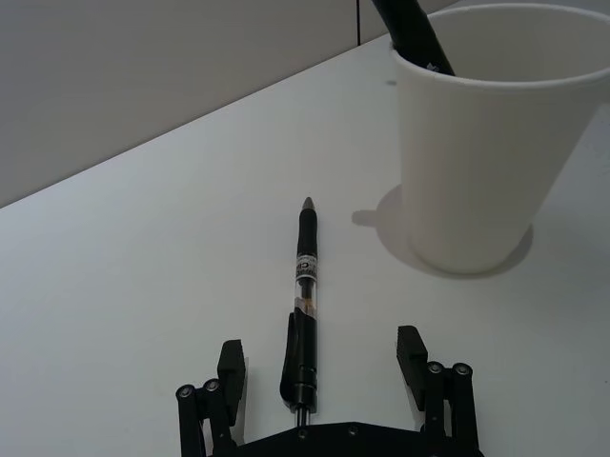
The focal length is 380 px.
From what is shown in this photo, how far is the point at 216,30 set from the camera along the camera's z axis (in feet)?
1.154

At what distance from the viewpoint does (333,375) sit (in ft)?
0.606

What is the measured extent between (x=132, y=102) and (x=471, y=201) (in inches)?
11.82

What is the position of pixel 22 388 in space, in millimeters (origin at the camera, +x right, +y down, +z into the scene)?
(-149, 87, 194)

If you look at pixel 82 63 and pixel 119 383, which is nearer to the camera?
pixel 119 383

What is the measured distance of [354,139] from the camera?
1.071 ft

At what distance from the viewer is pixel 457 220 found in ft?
0.592

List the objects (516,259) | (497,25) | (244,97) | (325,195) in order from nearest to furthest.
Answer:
(497,25), (516,259), (325,195), (244,97)

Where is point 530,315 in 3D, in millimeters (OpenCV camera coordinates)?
(117, 48, 194)

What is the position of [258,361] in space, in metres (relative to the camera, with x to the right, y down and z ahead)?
(-0.025, 0.072, 0.195)

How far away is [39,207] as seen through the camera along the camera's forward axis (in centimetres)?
29.4

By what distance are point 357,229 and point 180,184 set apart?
0.489 feet

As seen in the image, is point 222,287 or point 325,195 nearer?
point 222,287

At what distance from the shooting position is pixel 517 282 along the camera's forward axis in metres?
0.210

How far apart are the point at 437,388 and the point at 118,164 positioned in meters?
0.304

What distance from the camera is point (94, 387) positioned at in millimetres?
192

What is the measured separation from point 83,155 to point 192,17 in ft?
0.511

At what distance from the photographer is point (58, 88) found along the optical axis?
0.962ft

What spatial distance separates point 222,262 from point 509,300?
0.558ft

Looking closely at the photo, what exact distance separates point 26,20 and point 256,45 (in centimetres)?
19.5

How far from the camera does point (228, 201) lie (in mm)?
283

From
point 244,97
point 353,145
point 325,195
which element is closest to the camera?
point 325,195
